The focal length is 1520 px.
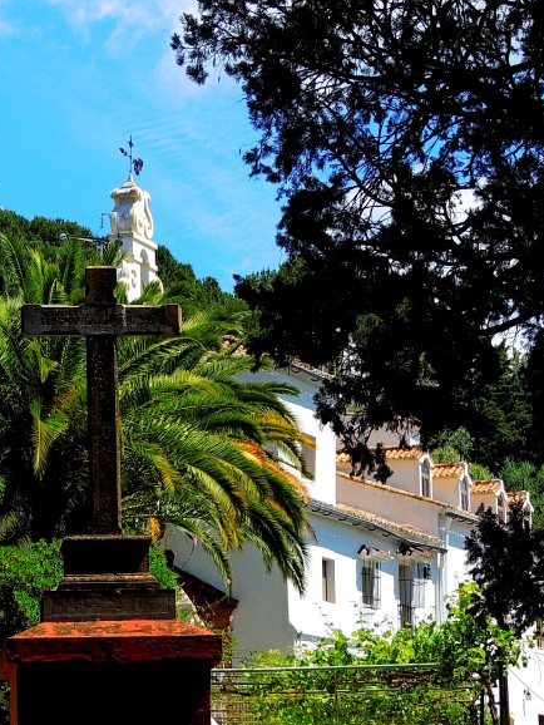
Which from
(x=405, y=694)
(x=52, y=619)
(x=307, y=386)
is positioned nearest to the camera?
(x=52, y=619)

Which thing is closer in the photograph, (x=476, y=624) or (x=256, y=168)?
(x=256, y=168)

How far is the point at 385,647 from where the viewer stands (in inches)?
796

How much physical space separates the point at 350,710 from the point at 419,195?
10.6 metres

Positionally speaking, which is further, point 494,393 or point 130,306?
point 494,393

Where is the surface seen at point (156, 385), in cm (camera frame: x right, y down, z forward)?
(-180, 36, 2357)

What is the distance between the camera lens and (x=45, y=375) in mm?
22722

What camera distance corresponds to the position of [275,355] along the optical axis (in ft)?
37.7

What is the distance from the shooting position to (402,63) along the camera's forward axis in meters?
10.1

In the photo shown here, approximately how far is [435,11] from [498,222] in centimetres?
147

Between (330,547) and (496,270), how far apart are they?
2687cm

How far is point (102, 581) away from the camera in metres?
8.93

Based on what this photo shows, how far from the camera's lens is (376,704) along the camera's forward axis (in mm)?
19076

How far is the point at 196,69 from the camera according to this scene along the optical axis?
1126 cm

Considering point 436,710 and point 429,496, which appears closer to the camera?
point 436,710

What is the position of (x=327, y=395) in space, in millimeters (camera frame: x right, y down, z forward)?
(448, 267, 12217)

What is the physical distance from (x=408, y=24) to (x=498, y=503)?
41.1 meters

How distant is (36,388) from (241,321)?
198 inches

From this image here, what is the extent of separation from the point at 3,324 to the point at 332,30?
543 inches

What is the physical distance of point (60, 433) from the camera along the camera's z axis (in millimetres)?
22674

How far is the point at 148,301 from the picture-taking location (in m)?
24.6

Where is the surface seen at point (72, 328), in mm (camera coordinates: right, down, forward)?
(-1282, -221, 9727)

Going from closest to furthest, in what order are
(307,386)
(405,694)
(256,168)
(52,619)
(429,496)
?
(52,619), (256,168), (405,694), (307,386), (429,496)
